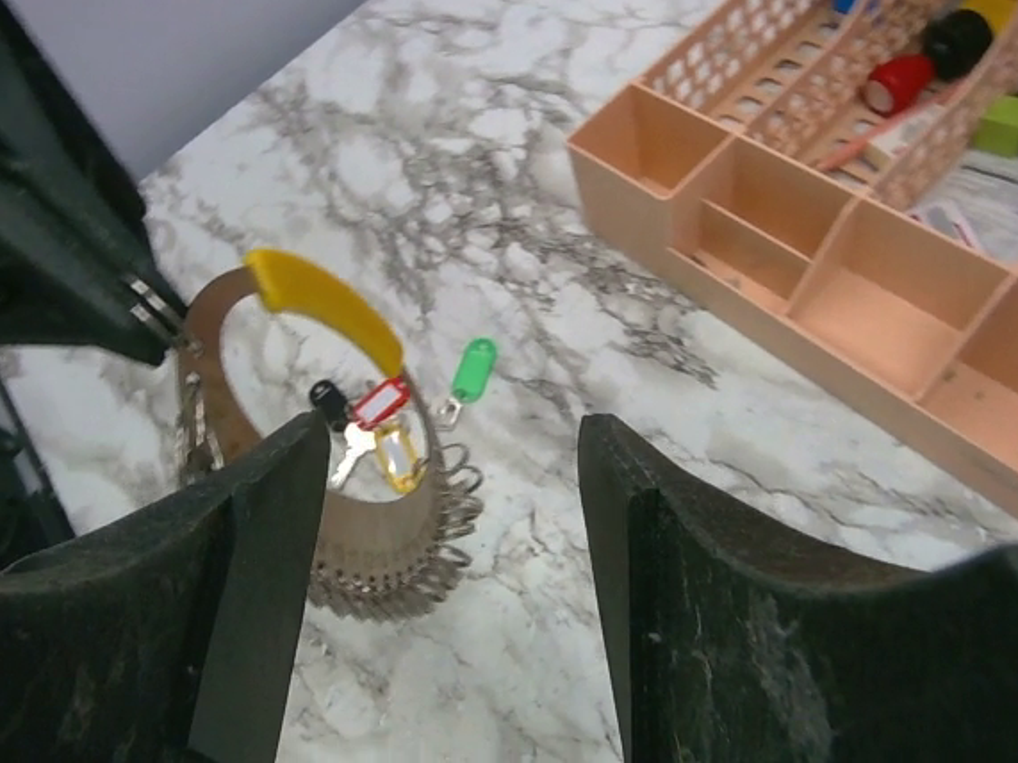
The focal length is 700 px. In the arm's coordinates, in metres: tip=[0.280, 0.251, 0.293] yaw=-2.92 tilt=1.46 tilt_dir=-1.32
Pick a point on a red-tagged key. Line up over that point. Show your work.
Red-tagged key: pixel (371, 405)
Going straight down, the gripper lands at: (600, 642)
Error right in the image ≈ -0.139 m
Error up in the image ≈ 0.157 m
Image right, in the arm's axes = (cos(yaw), sin(yaw)) = (cos(-2.92), sin(-2.92)) = (-0.976, -0.220)
Image up, in the arm's axes = (-sin(yaw), cos(yaw)) = (0.220, -0.976)
Move = error right × image right + error up × image up = -0.139 × (-0.976, -0.220) + 0.157 × (0.220, -0.976) = (0.170, -0.123) m
New position = tip + move = (0.280, 0.251) + (0.170, -0.123) = (0.450, 0.128) m
Distance to move = √(0.170² + (-0.123)²) = 0.210 m
Already lined up (within 0.02 m)? 0.210 ≥ 0.02, so no
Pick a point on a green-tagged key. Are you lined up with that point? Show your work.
Green-tagged key: pixel (478, 353)
Going straight down, the gripper lands at: (600, 642)
Error right in the image ≈ -0.064 m
Error up in the image ≈ 0.187 m
Image right, in the arm's axes = (cos(yaw), sin(yaw)) = (cos(-2.92), sin(-2.92)) = (-0.976, -0.220)
Image up, in the arm's axes = (-sin(yaw), cos(yaw)) = (0.220, -0.976)
Move = error right × image right + error up × image up = -0.064 × (-0.976, -0.220) + 0.187 × (0.220, -0.976) = (0.104, -0.168) m
New position = tip + move = (0.280, 0.251) + (0.104, -0.168) = (0.384, 0.083) m
Distance to move = √(0.104² + (-0.168)²) = 0.198 m
Lined up (within 0.02 m)? 0.198 ≥ 0.02, so no
